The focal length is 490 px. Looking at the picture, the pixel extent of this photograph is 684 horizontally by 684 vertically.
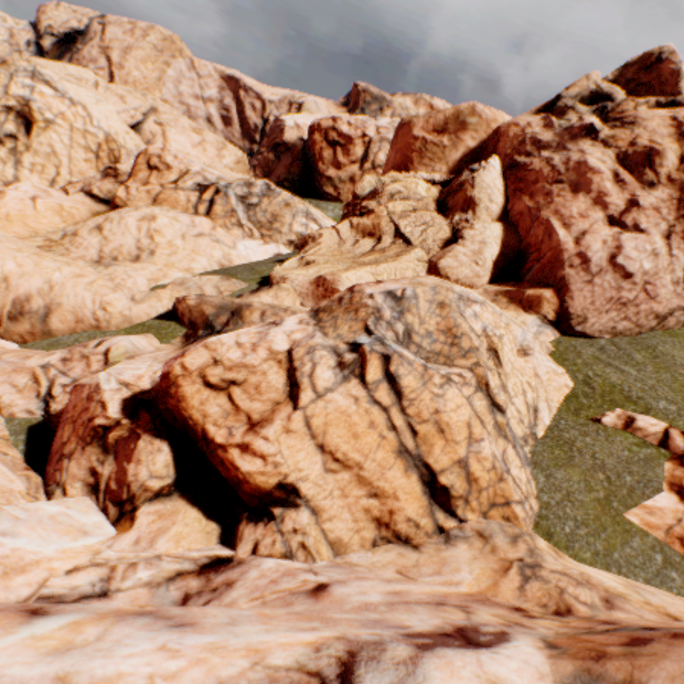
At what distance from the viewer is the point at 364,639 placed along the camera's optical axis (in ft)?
9.99

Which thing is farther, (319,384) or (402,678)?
(319,384)

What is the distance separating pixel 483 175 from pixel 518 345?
6.24 meters

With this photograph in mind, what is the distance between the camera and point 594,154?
13.0m

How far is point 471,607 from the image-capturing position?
4.83m

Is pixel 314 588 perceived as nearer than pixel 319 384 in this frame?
Yes

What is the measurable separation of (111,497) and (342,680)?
579cm

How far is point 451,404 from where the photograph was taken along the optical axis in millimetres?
7377

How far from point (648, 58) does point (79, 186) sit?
3506cm

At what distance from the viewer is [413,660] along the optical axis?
9.02 feet

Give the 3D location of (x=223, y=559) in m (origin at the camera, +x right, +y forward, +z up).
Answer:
(-1.55, 6.43, -2.91)

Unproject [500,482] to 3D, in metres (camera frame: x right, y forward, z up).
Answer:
(2.51, 7.27, -2.22)

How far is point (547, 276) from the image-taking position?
1177 centimetres

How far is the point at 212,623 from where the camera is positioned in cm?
306

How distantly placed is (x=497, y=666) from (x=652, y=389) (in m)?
8.57

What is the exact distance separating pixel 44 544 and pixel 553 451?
310 inches

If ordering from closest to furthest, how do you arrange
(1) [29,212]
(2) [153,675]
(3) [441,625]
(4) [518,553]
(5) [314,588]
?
(2) [153,675] → (3) [441,625] → (5) [314,588] → (4) [518,553] → (1) [29,212]

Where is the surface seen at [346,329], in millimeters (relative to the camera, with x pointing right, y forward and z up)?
(110, 7793, 164)

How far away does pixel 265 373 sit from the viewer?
736 centimetres

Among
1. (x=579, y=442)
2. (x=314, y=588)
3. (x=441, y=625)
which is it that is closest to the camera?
(x=441, y=625)

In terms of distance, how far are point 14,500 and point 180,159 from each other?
102 feet

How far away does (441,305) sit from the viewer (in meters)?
8.24
